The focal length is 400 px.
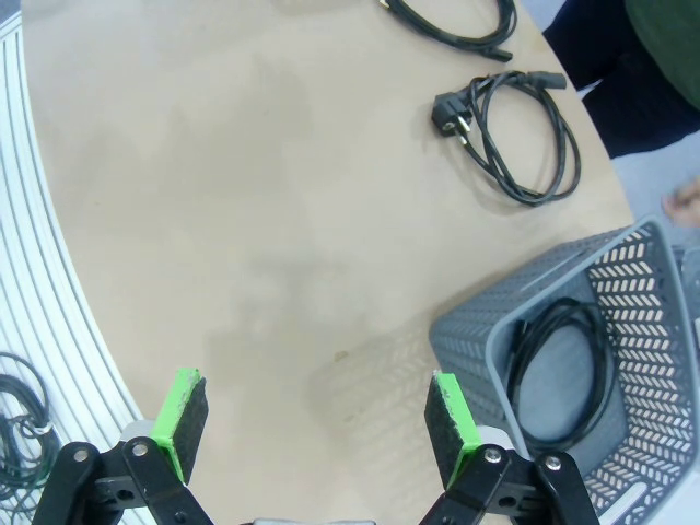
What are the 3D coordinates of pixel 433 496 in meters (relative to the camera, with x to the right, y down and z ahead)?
(0.085, 0.230, 0.357)

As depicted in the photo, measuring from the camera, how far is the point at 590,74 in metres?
0.664

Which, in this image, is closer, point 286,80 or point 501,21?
point 286,80

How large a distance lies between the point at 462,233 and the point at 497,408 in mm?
178

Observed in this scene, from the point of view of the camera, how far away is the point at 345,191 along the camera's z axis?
0.354m

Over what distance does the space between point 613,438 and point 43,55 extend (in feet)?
2.701

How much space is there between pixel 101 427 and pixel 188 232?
1.067 ft

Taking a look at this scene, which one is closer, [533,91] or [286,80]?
[286,80]

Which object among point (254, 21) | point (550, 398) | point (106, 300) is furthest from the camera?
point (550, 398)

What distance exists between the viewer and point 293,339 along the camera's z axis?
340 mm

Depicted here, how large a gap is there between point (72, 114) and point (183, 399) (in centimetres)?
36.3

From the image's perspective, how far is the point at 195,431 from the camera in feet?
0.359

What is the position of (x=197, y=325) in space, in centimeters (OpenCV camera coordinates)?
(-13.2, 4.7, 32.6)

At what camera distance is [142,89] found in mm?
323

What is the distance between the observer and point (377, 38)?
36.8 centimetres

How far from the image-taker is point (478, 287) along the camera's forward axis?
373mm

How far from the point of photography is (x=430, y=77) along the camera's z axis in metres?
0.376

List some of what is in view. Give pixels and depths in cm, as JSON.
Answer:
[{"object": "plugged coil", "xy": [451, 111], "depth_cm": 34.2}]
